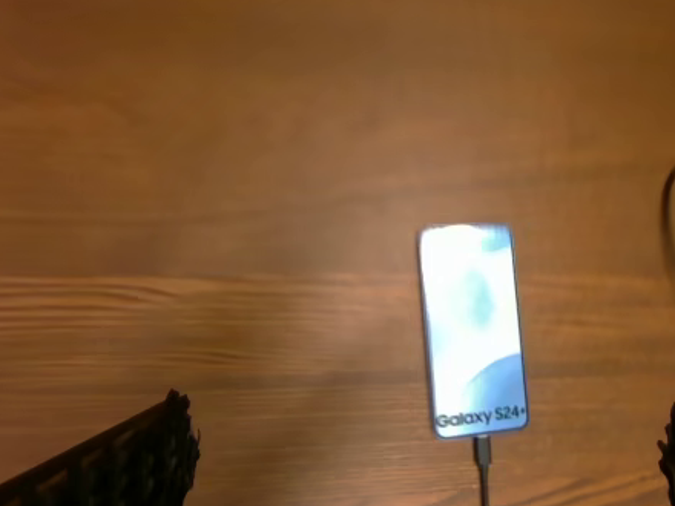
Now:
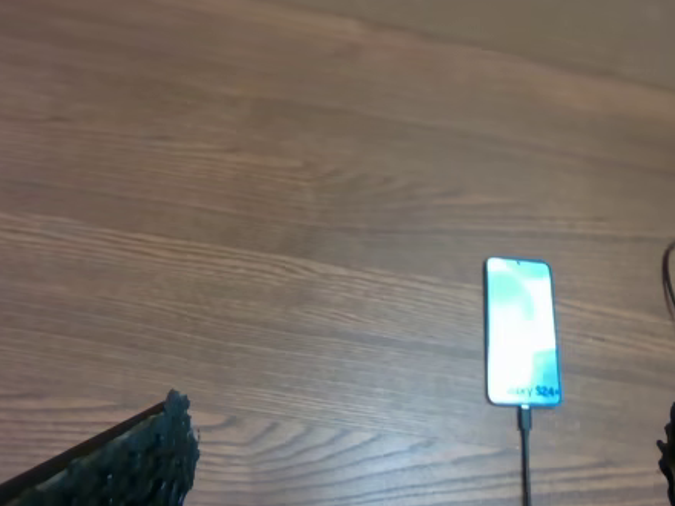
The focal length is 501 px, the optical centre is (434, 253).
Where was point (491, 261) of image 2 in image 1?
[428, 234]
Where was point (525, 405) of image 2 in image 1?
[482, 434]
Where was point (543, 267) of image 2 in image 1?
[502, 233]
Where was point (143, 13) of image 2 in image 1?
out of view
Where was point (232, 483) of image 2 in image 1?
out of view
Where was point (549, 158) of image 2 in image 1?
[507, 50]
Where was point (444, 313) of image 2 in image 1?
[366, 325]
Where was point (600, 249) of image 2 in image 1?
[579, 190]
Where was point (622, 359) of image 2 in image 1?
[604, 346]
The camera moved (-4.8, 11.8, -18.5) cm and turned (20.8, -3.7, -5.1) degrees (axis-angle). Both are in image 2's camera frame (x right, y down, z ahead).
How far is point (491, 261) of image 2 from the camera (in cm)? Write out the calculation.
Match in image 1: (428, 234)
Lens distortion: small
Corrected for the turn = (428, 234) rotated by (-20.8, 3.7, 5.1) degrees = (455, 423)
Disparity in y = 423 - 261 = 162 px
Pixels from centre = 423 - 253 = 170 px
Depth = (focal length × move down - pixels from centre × move ahead) / disparity = (501 × 11.8 - 170 × (-18.5)) / 162 = (5911.8 - (-3145)) / 162 = 9056.8 / 162 = 55.9 cm
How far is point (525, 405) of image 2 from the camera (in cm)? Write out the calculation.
Match in image 1: (482, 434)
Lens distortion: small
Corrected for the turn = (482, 434) rotated by (-20.8, 3.7, 5.1) degrees = (501, 693)
Disparity in y = 693 - 405 = 288 px
Pixels from centre = 693 - 253 = 440 px
Depth = (focal length × move down - pixels from centre × move ahead) / disparity = (501 × 11.8 - 440 × (-18.5)) / 288 = (5911.8 - (-8140)) / 288 = 14051.8 / 288 = 48.8 cm
